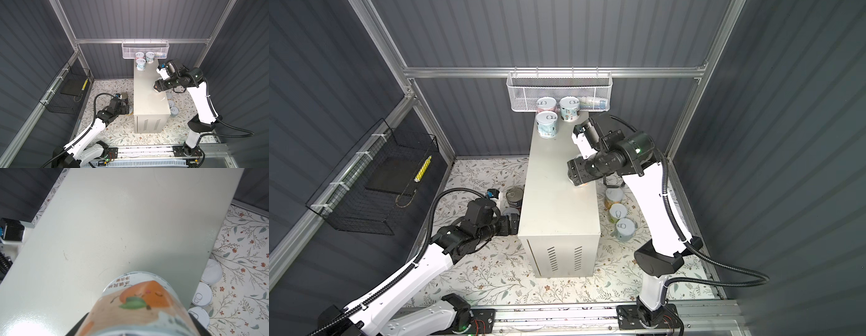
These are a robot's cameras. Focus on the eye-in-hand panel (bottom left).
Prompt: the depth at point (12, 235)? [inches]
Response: Around 8.9 inches.

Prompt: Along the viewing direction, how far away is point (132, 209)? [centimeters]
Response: Point (132, 209) sits about 14.3 centimeters away.

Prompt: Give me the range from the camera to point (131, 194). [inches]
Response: It's 5.8 inches away.

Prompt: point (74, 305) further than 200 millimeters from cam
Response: No

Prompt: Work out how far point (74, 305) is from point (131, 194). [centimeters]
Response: Roughly 14.0 centimeters.

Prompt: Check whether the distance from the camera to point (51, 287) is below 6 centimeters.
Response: No

